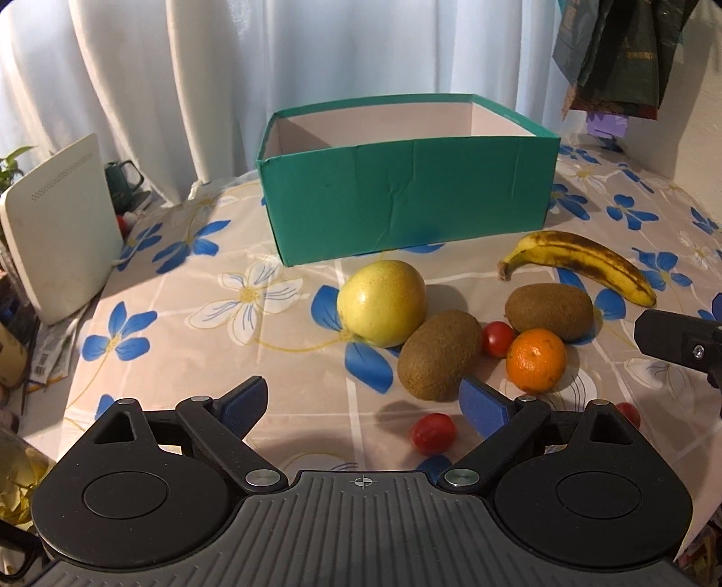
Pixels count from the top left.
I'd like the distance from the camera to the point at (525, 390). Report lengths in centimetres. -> 19.3 centimetres
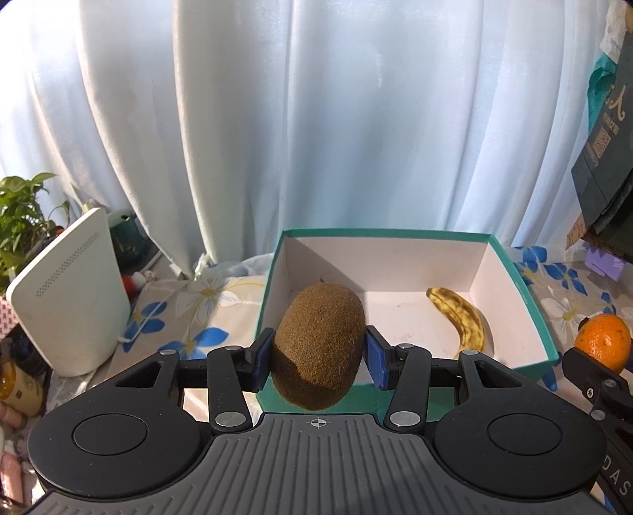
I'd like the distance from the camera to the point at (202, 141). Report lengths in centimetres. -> 36.5 centimetres
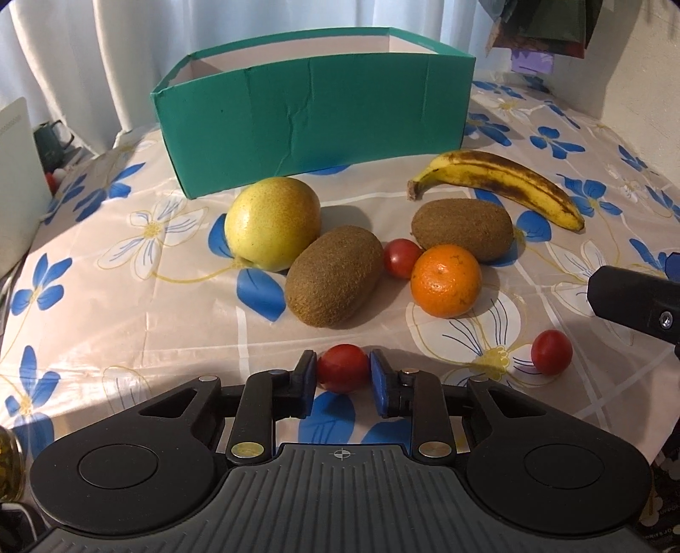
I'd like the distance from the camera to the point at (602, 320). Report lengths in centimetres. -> 17.6 centimetres
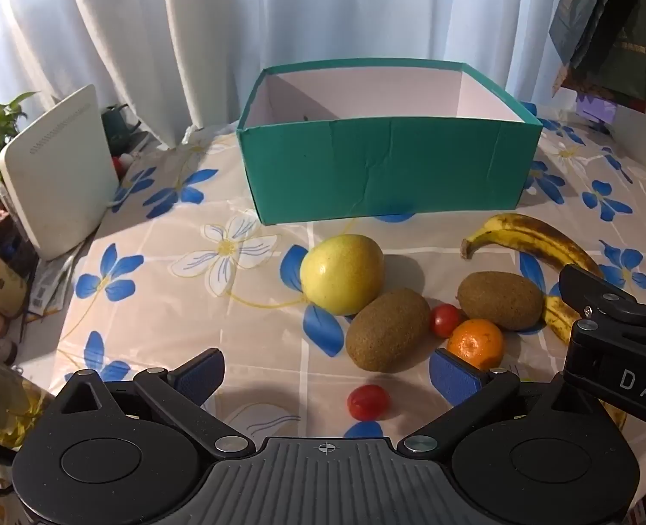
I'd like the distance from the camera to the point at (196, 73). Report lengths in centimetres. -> 43.1 centimetres
